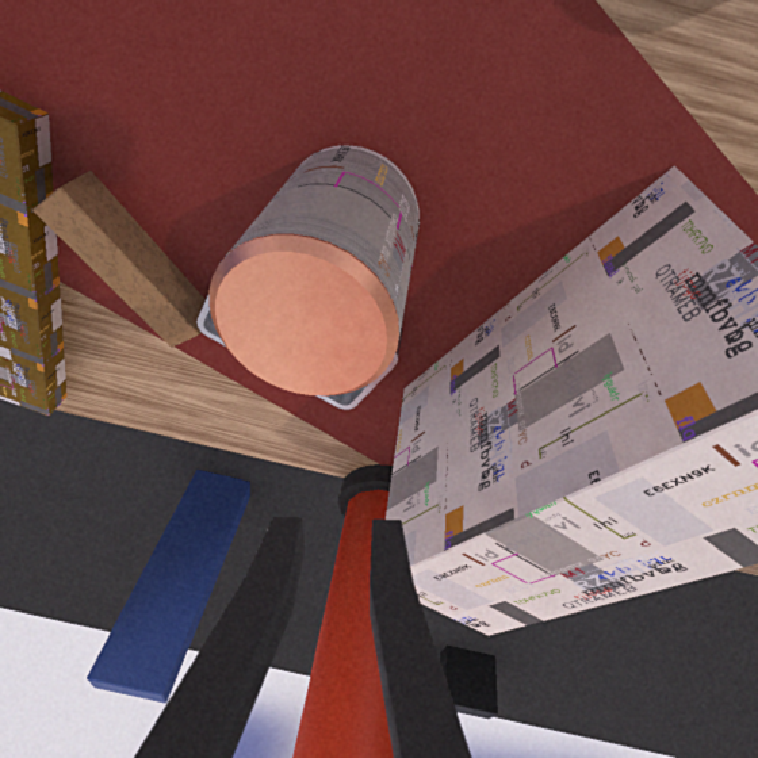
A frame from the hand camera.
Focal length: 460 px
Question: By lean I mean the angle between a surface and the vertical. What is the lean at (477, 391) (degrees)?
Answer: 0

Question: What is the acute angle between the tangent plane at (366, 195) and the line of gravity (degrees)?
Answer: 0

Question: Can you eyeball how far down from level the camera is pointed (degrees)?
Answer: 47

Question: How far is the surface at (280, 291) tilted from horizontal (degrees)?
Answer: 0

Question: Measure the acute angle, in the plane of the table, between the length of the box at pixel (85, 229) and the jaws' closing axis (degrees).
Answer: 60

